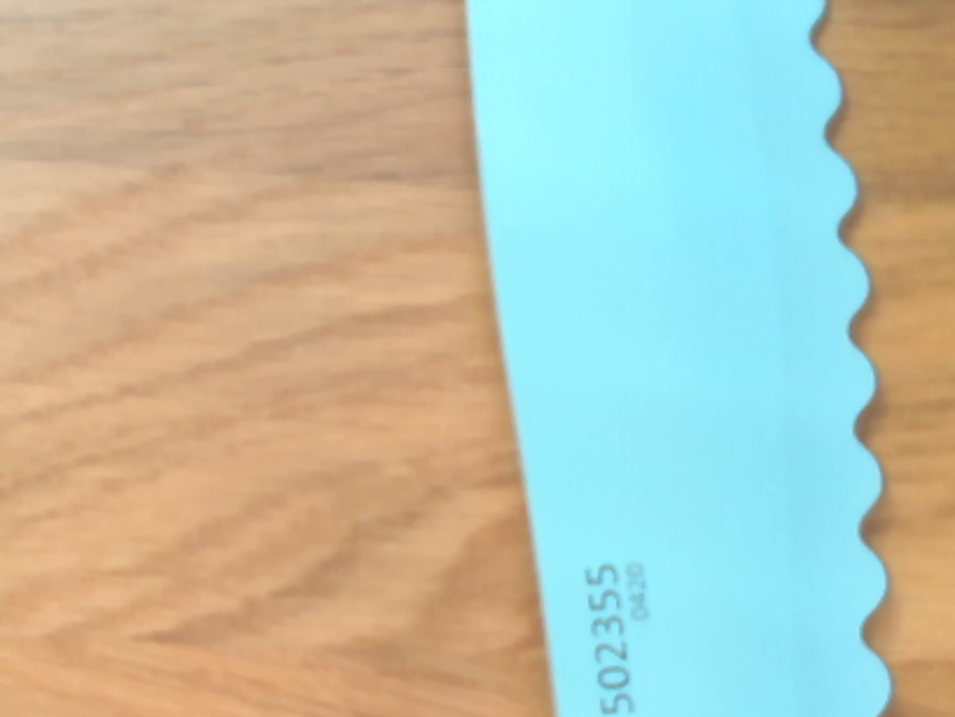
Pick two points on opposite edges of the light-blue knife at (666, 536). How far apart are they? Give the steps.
Actual size ≈ 3.2 cm
Edge pixels: (536, 549), (864, 517)
Size in the image = √((864 - 536)² + (549 - 517)²) = 330 px
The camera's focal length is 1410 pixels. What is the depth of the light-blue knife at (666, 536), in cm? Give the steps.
Distance from the camera = focal length · actual size / size in the image = 1410 · 3.2 / 330 = 13.7 cm
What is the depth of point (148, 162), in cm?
14.3
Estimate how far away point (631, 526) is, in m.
0.14
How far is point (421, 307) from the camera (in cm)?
14.3
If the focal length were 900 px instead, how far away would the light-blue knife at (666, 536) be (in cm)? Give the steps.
Distance from the camera = focal length · actual size / size in the image = 900 · 3.2 / 330 = 8.7 cm
